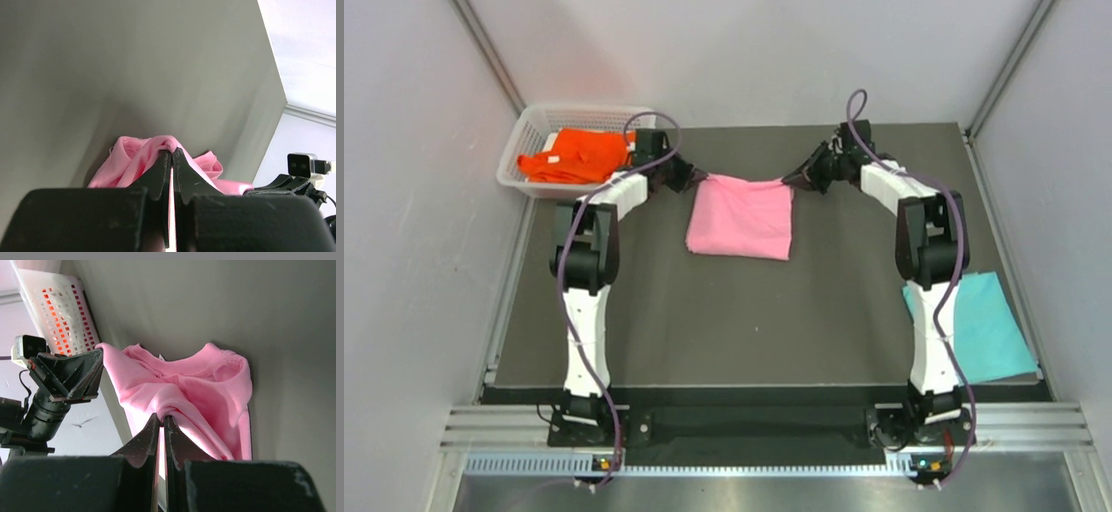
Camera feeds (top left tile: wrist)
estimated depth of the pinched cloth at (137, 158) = 0.15 metres
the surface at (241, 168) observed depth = 0.52 metres
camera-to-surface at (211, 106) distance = 0.27 metres
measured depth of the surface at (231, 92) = 0.31 metres
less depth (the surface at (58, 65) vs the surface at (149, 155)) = the surface at (58, 65)
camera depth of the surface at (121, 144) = 0.16 metres
